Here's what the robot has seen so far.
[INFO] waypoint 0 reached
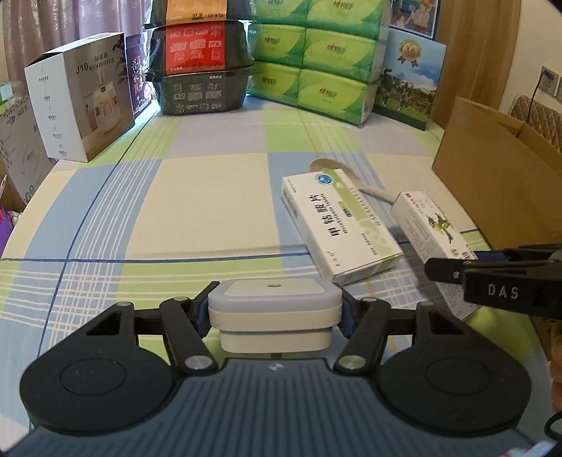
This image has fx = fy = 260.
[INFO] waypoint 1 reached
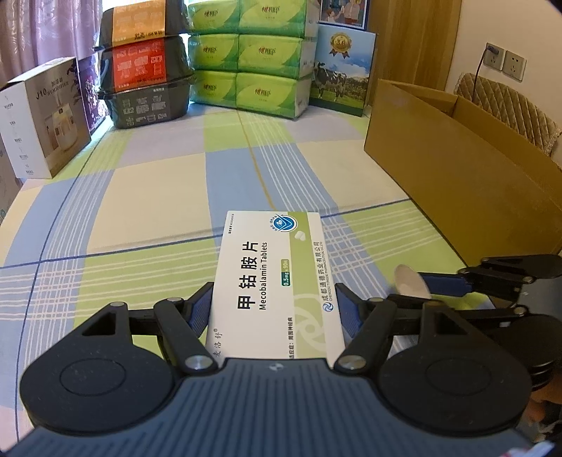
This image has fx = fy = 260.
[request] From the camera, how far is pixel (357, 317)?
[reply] about 4.1 inches
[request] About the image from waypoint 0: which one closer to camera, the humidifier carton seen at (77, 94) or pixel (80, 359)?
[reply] pixel (80, 359)
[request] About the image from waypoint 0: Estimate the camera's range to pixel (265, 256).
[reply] about 8.9 inches
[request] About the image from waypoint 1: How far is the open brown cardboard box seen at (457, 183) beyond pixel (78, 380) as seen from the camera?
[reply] about 7.7 inches
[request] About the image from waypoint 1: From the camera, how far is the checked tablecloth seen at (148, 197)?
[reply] about 11.6 inches
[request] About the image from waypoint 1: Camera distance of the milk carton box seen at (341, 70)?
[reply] about 19.1 inches
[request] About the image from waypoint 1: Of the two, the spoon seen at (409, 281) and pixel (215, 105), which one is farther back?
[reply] pixel (215, 105)
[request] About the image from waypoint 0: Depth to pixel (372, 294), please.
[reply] about 8.0 inches
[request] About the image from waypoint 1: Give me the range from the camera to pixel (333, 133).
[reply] about 18.0 inches
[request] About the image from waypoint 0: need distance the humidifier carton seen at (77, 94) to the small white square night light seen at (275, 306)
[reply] about 14.8 inches
